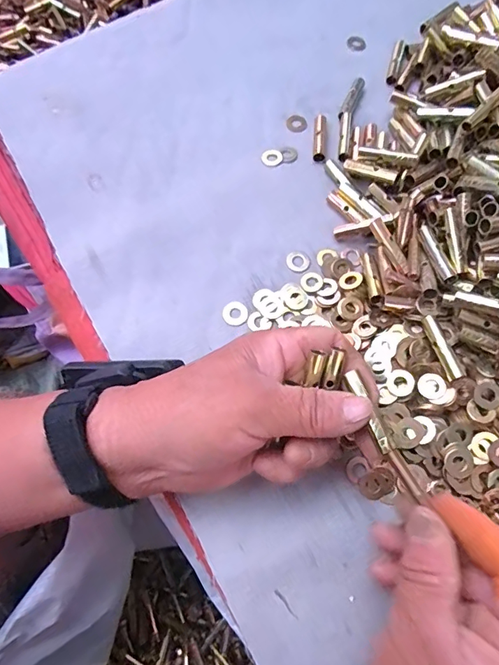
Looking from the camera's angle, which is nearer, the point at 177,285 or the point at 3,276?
the point at 177,285

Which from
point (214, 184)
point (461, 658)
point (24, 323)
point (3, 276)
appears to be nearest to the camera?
point (461, 658)

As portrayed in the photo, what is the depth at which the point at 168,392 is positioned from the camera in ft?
0.693

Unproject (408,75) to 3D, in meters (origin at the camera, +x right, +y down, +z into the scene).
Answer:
(0.137, -0.219, 0.389)

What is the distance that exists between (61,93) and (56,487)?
31.2 centimetres

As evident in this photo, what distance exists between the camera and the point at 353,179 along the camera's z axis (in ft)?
1.155

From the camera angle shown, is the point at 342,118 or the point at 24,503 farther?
the point at 342,118

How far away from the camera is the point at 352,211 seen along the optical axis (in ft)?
1.087

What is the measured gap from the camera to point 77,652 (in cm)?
38.8

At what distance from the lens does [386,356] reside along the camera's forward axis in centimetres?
28.3

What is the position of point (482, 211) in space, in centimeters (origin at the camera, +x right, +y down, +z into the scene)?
(14.6, -7.5, 27.5)

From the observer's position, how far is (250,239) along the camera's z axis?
1.092 ft

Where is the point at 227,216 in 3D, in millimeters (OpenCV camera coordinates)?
(-16, -85, 339)

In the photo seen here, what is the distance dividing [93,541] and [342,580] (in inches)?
7.34

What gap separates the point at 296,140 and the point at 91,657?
502mm

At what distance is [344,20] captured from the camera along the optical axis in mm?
416

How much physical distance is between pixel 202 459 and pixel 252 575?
0.304 ft

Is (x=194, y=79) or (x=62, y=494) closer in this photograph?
(x=62, y=494)

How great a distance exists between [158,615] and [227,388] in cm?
45.0

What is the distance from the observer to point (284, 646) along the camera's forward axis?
0.236 m

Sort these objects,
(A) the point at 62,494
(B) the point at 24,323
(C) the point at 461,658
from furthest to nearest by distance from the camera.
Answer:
(B) the point at 24,323, (A) the point at 62,494, (C) the point at 461,658

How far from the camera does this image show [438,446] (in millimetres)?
258

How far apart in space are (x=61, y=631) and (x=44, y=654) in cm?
1.8
